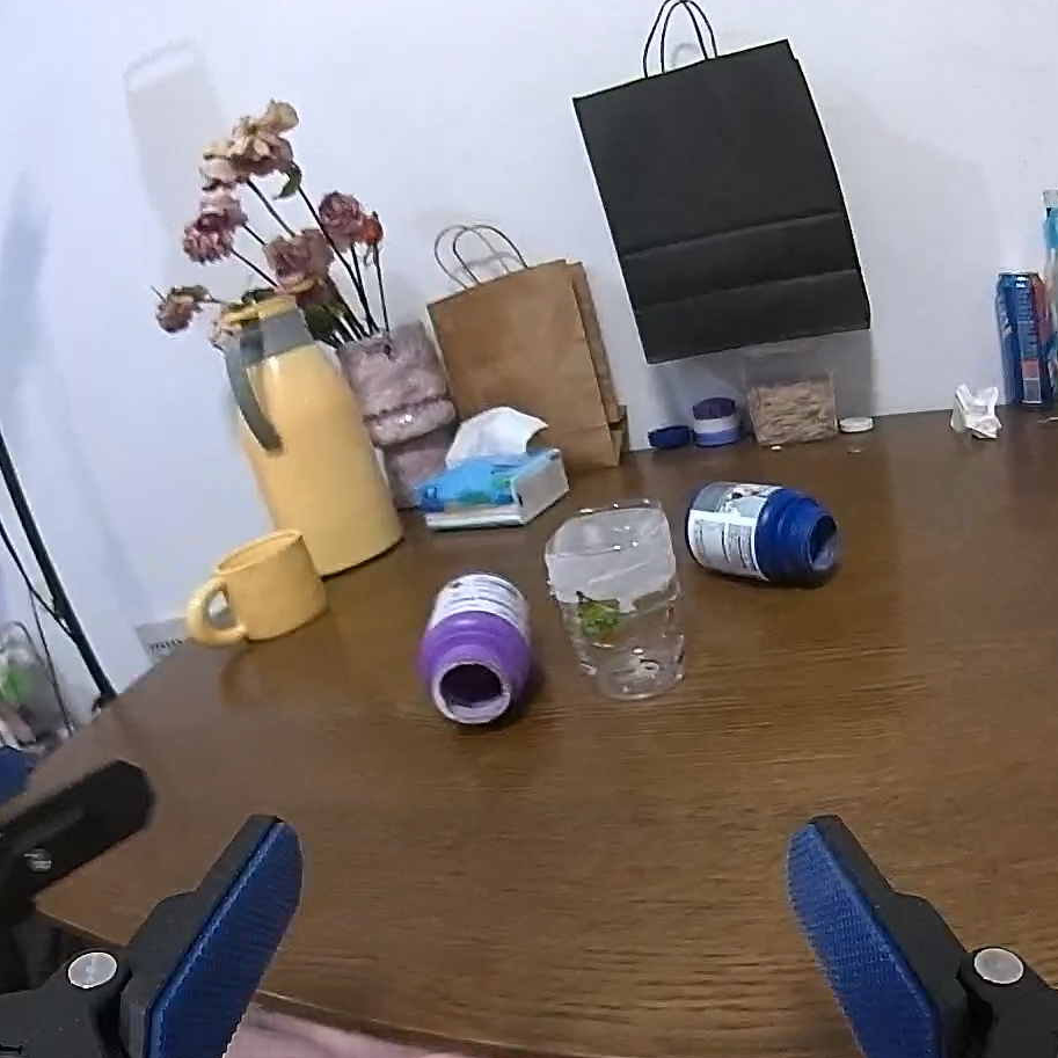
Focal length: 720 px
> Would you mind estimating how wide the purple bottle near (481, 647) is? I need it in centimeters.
My estimate is 6 centimeters.
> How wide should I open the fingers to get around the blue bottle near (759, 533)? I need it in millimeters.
roughly 63 millimeters
